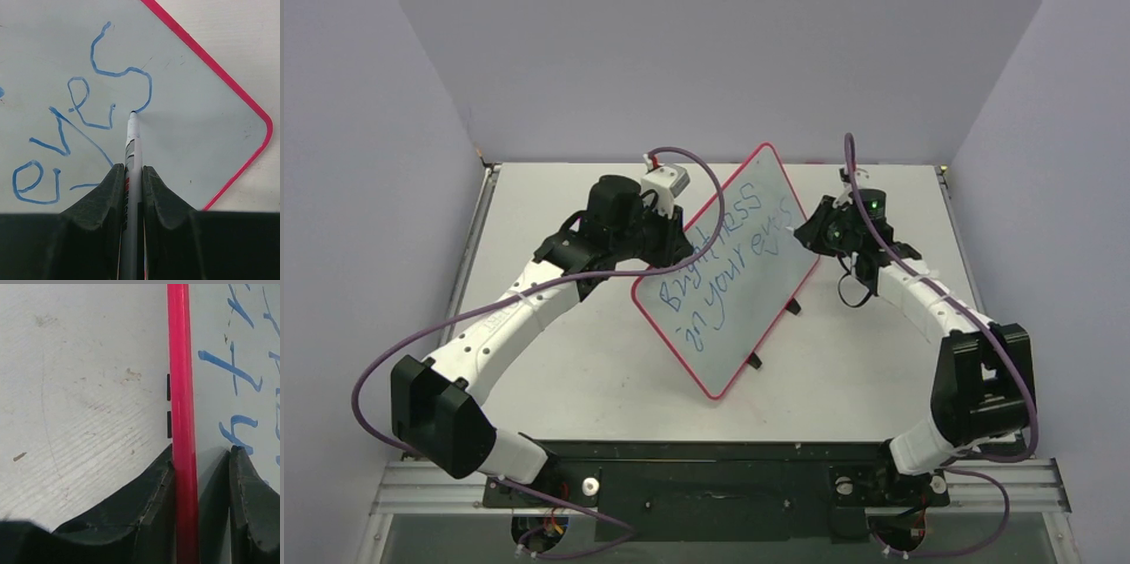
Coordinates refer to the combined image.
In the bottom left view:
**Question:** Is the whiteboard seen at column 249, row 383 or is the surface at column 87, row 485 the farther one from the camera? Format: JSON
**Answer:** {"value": "surface at column 87, row 485"}

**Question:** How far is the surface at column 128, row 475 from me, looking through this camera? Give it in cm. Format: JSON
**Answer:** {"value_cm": 37.8}

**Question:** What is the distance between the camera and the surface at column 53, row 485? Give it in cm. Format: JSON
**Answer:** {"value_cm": 37.7}

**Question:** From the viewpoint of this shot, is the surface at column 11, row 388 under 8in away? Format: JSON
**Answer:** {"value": false}

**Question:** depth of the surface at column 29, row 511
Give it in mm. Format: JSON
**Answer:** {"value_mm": 375}

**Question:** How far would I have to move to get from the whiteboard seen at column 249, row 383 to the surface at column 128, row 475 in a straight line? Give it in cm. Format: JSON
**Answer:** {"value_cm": 22.5}

